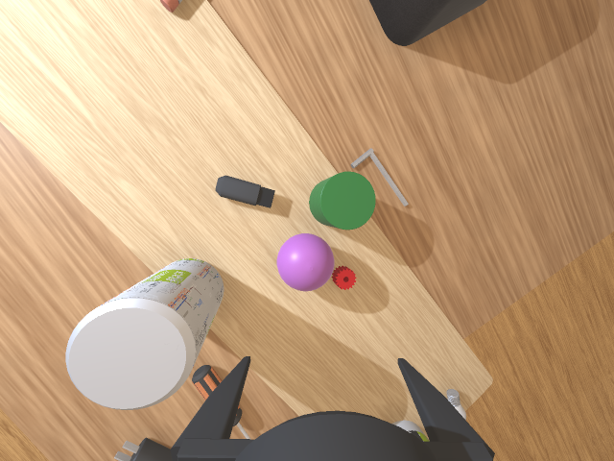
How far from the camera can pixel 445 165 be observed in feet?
0.985

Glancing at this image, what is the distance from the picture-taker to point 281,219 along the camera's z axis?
26.7 centimetres

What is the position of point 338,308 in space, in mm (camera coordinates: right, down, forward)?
(36, 91, 287)

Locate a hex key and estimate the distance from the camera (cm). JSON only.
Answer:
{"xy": [382, 171], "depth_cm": 28.1}

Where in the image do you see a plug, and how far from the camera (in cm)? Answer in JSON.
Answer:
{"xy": [244, 191], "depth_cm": 24.2}

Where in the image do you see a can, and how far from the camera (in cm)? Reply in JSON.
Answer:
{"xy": [145, 337], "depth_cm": 13.7}

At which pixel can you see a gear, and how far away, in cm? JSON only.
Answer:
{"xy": [346, 280], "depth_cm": 27.2}

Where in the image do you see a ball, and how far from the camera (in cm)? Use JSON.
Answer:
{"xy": [305, 262], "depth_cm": 21.8}

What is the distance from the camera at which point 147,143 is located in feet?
0.778

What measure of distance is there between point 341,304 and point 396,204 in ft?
0.443

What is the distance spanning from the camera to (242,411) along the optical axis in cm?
27.9

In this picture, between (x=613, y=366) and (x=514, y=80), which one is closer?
(x=514, y=80)

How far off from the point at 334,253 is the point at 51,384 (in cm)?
31.0

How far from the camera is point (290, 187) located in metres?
0.265

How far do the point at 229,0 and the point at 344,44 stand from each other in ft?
0.399

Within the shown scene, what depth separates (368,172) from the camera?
28.3 centimetres

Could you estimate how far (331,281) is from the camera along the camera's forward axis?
28.3 centimetres

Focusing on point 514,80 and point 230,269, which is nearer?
point 230,269

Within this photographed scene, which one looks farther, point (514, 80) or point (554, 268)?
point (554, 268)

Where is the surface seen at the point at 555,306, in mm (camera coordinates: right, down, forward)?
(1460, 447, 1452)

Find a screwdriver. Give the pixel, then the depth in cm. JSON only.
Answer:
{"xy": [206, 385], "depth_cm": 24.9}

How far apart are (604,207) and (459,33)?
321 mm

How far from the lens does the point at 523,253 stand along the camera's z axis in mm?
332
